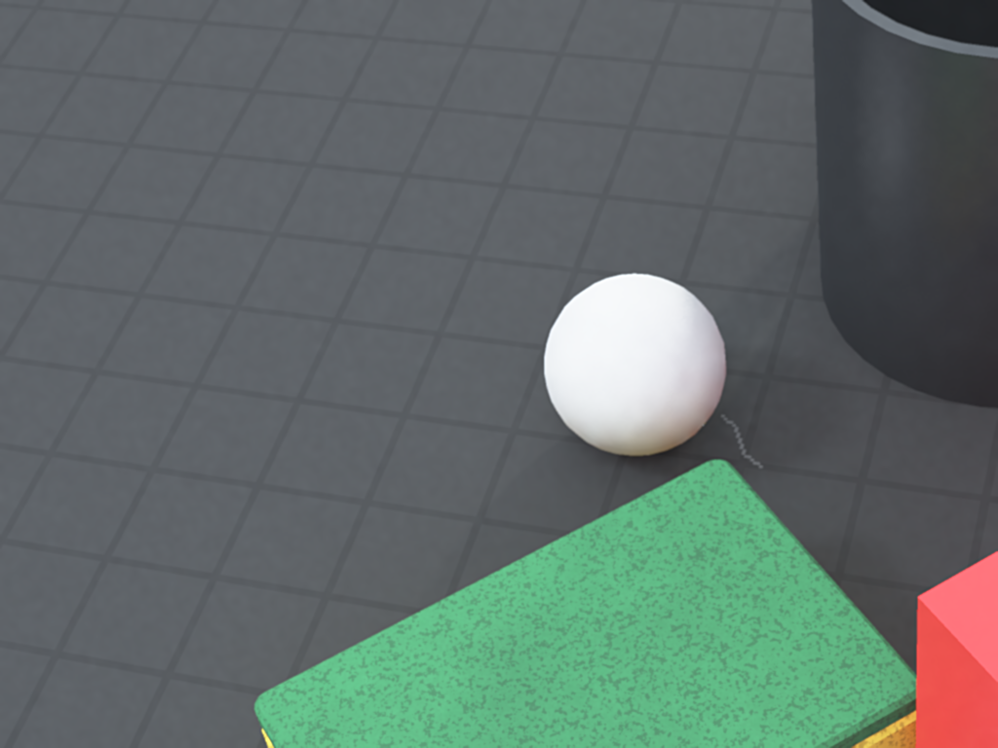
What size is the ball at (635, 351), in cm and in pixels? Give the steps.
Actual span ~ 3.9 cm
Endpoints: (635, 275), (635, 455)
Apparent span = 455 - 275 = 180 px
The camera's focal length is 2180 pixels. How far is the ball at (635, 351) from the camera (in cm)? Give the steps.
Depth = focal length * actual span / apparent span = 2180 * 3.9 / 180 = 47.2 cm
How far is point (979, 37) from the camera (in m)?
0.511
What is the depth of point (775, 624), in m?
0.413
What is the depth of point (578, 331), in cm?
46.6
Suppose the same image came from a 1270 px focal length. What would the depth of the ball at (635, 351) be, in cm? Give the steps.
Depth = focal length * actual span / apparent span = 1270 * 3.9 / 180 = 27.5 cm
